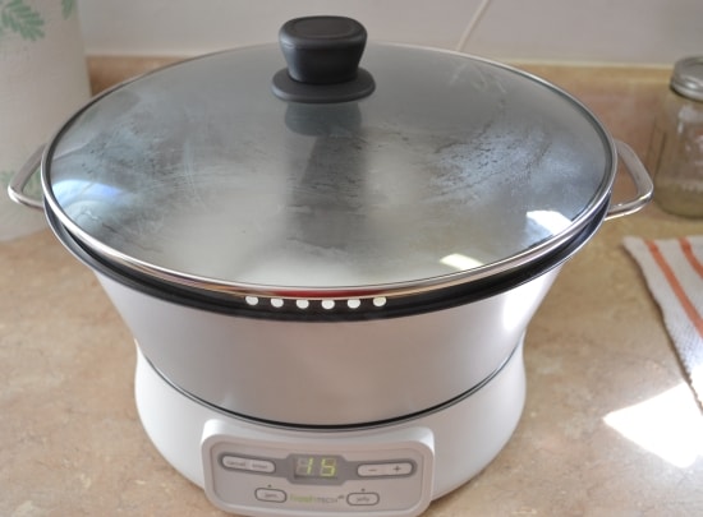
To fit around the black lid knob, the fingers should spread 1.9 in.
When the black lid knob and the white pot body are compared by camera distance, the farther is the black lid knob.
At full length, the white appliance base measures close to 8.0 in.
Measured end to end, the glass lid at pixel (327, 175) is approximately 11.4 in.
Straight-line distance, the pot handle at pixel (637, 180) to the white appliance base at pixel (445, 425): 6.8 in.
